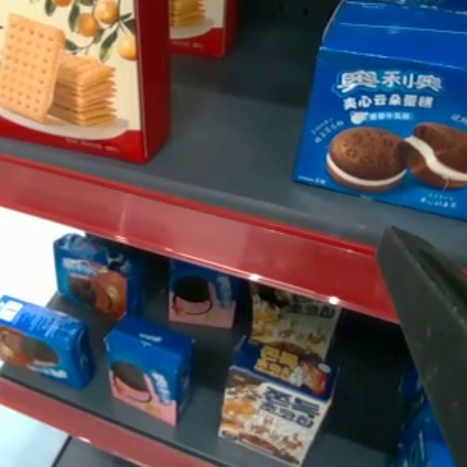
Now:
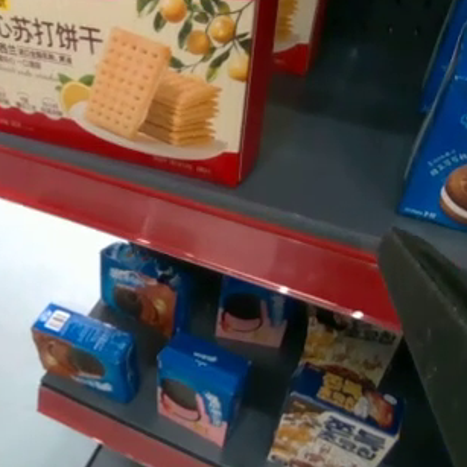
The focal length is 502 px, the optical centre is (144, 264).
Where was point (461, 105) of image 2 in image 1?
[330, 75]
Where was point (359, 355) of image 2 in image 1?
[303, 330]
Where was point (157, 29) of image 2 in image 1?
[49, 14]
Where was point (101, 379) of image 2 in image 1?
[55, 366]
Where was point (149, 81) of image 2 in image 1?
[50, 64]
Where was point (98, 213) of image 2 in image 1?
[18, 196]
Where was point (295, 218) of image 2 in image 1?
[197, 189]
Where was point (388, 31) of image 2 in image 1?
[304, 14]
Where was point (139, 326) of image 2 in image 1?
[94, 314]
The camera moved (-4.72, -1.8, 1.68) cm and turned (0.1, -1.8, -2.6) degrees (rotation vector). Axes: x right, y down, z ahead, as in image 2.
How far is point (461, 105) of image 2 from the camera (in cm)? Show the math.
Same point in image 1: (330, 75)
Lens distortion: small
With the camera's turn undone = (330, 75) rotated by (-0.1, 1.8, 2.6) degrees = (357, 83)
Disparity in x = 357 - 461 = -104 px
Pixels from centre = 357 - 144 = 213 px
Depth = (focal length * move right - pixels from centre * move ahead) / disparity = (502 * (-4.72) - 213 * 1.68) / (-104) = (-2369.44 - 357.84) / (-104) = -2727.28 / (-104) = 26.2 cm
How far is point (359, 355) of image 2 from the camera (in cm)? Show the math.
Same point in image 1: (303, 330)
Lens distortion: small
With the camera's turn undone = (303, 330) rotated by (-0.1, 1.8, 2.6) degrees = (317, 339)
Disparity in x = 317 - 359 = -42 px
Pixels from centre = 317 - 144 = 173 px
Depth = (focal length * move right - pixels from centre * move ahead) / disparity = (502 * (-4.72) - 173 * 1.68) / (-42) = (-2369.44 - 290.64) / (-42) = -2660.08 / (-42) = 63.3 cm
